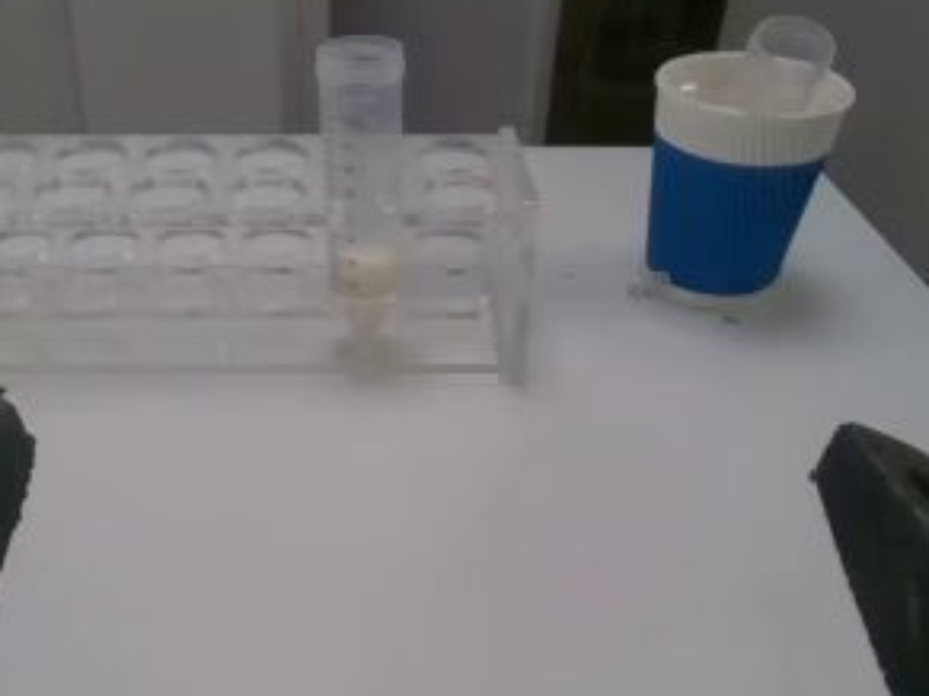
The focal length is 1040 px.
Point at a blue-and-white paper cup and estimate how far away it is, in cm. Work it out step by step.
Pixel: (739, 161)
Edges: (656, 162), (808, 197)
Size in the image = sqrt((808 - 656)^2 + (197 - 162)^2) = 156 px
True size ≈ 6.3 cm
Depth = focal length * true size / size in the image = 1040 * 6.3 / 156 = 42.0 cm
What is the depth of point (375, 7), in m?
1.203
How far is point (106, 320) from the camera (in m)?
0.434
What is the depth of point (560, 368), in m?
0.419
